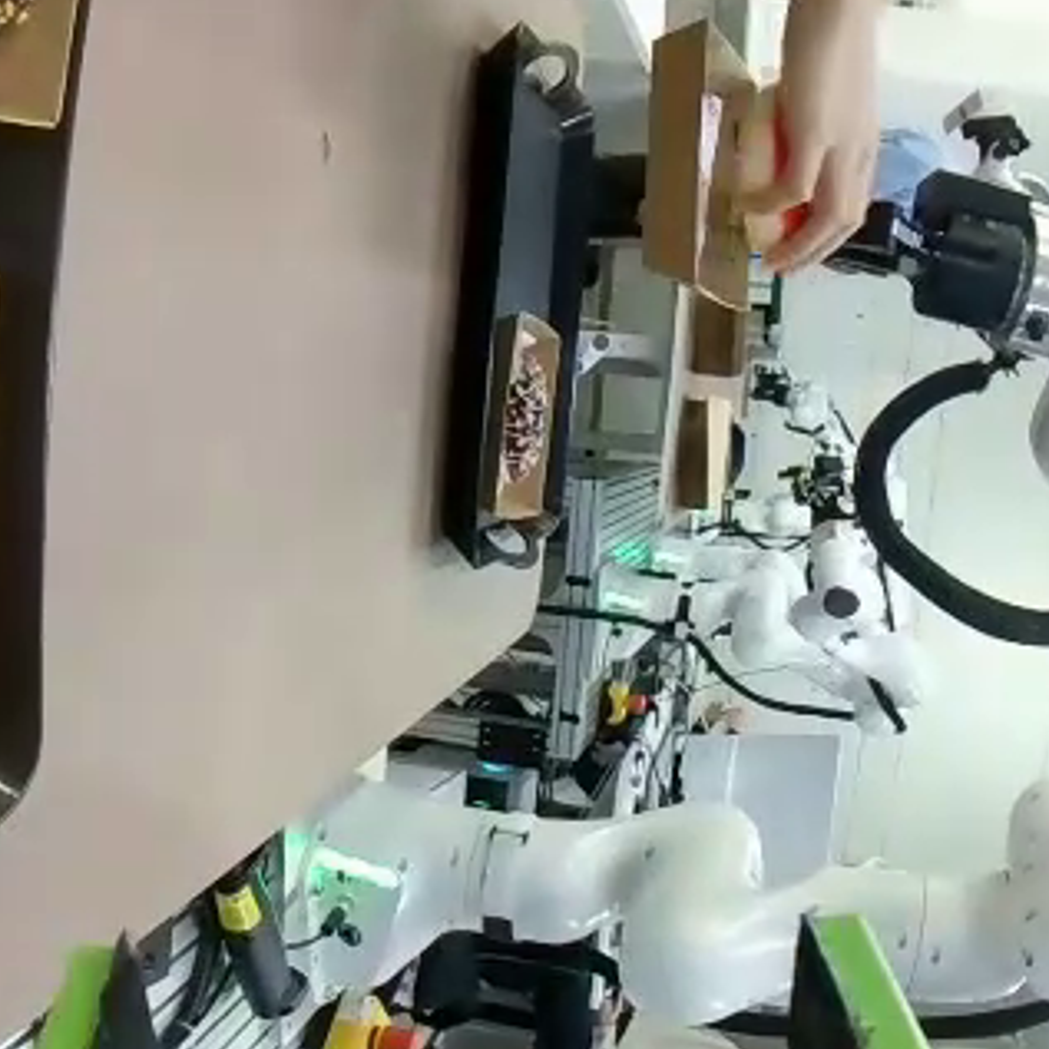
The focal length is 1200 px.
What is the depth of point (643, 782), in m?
3.028
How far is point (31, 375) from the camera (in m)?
0.337
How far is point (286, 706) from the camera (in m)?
0.631
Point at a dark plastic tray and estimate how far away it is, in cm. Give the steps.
Pixel: (534, 127)
Opposite edges: (498, 559), (540, 41)
Apparent size = √((540 − 498)² + (559 − 41)²) = 520 px
Actual size ≈ 40.2 cm
Depth = focal length × actual size ÷ apparent size = 1200 × 40.2 ÷ 520 = 92.8 cm
